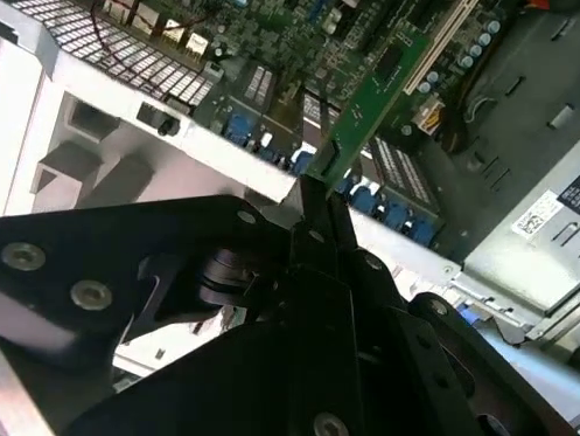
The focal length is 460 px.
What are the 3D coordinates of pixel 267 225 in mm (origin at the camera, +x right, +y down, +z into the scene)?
(-6, 2, 125)

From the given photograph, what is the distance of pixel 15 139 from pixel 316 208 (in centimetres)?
36.3

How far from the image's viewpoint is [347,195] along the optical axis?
26.7cm

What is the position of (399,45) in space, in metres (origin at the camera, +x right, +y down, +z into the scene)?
(0.038, -0.061, 0.163)

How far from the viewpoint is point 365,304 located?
0.113 metres

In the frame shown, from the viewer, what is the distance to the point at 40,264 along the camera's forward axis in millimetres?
74

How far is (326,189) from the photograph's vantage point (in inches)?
6.47

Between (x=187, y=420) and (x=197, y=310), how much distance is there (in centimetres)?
4.5

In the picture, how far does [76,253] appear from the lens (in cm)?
8.1

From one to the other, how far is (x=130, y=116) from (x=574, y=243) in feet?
0.766

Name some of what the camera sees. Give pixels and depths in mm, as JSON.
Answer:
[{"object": "green board", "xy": [376, 94], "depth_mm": 166}]

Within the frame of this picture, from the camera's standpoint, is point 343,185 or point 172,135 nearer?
point 172,135

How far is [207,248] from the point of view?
10.4 cm

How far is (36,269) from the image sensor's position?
0.240ft

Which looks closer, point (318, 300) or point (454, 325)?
point (318, 300)

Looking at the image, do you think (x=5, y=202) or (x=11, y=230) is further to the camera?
(x=5, y=202)

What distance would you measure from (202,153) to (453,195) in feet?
0.531

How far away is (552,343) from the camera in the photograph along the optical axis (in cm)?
49.4
